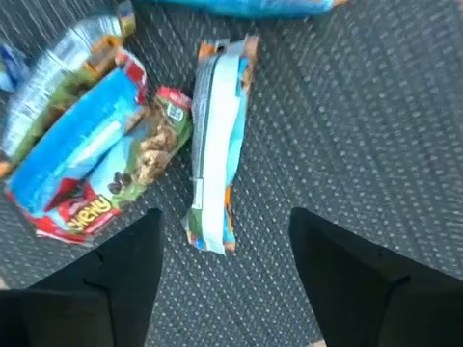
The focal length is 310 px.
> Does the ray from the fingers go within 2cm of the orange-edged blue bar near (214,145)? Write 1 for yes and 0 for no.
1
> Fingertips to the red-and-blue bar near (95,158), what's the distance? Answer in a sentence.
Measured from the fingertips, the red-and-blue bar near (95,158) is 11.9cm away.
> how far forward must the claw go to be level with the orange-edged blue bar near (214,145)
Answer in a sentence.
For the fingertips to be even with the orange-edged blue bar near (214,145), the arm must advance 7.6cm.
